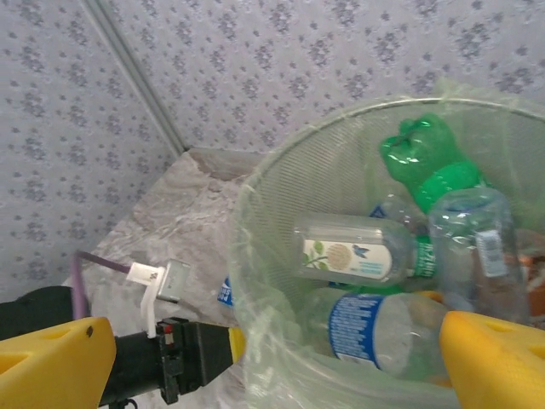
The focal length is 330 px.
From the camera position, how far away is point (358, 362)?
243mm

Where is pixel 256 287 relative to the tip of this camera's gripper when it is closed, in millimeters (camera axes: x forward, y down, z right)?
(132, 20, -12)

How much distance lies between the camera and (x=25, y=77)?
2.102ft

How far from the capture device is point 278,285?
26.9 cm

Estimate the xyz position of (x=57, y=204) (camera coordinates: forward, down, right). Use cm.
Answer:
(72.7, -0.2, -47.7)

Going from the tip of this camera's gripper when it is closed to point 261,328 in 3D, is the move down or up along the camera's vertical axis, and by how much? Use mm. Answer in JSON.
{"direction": "down", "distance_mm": 35}

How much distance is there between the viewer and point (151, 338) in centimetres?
32.0

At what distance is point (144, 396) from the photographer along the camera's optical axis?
1.581 feet

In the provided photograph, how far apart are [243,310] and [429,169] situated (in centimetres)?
19.8

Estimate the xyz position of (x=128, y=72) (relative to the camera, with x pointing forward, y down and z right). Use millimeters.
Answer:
(812, -325, -358)

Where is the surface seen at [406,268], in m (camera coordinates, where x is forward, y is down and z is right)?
(0.300, 0.058, 0.120)

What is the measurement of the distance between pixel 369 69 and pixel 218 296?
1.505 feet

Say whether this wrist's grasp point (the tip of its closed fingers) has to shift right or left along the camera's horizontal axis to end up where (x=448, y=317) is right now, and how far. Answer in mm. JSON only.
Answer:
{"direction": "right", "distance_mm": 47}

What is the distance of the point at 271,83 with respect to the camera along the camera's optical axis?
670mm

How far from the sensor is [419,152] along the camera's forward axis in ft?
0.917

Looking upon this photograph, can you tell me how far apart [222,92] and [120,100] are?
26.8 centimetres

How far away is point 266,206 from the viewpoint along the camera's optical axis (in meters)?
0.297

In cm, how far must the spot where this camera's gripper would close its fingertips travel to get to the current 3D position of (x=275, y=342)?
9.6

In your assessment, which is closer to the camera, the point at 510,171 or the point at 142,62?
the point at 510,171

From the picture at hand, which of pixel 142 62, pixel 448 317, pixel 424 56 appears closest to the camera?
pixel 448 317

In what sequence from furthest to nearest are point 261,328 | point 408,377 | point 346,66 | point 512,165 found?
point 346,66
point 512,165
point 408,377
point 261,328

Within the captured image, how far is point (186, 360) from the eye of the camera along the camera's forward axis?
313 millimetres

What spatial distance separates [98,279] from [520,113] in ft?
2.408

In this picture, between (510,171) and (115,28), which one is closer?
(510,171)

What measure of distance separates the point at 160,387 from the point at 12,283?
0.571m

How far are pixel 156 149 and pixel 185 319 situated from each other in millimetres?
659

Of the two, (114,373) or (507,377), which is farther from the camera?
(114,373)
